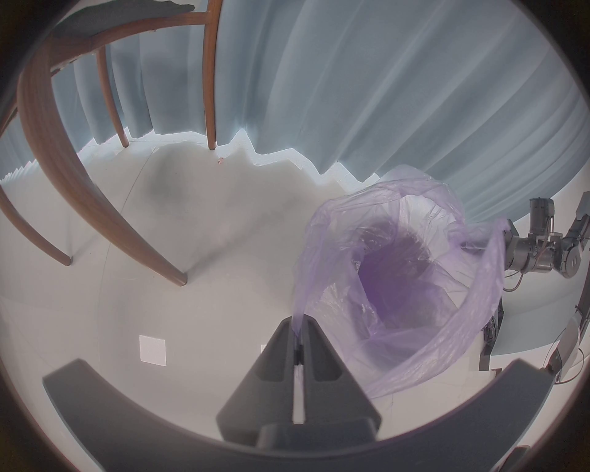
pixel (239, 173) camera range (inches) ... 17.7
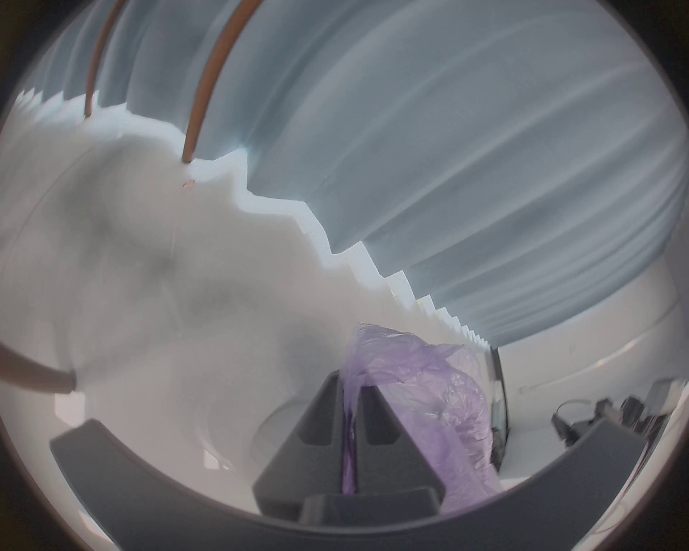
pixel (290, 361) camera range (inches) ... 11.0
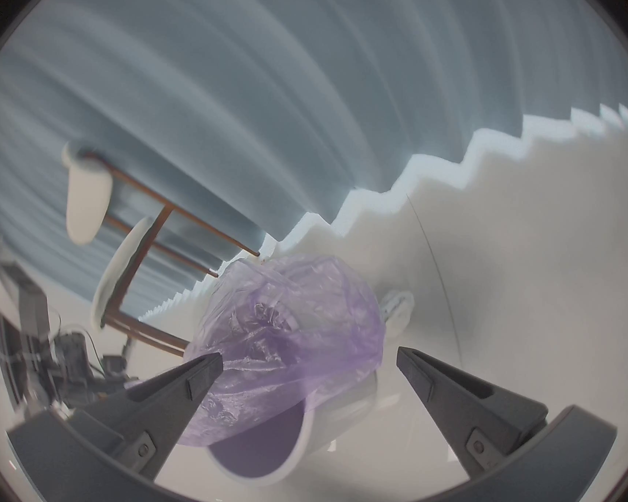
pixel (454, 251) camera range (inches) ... 12.3
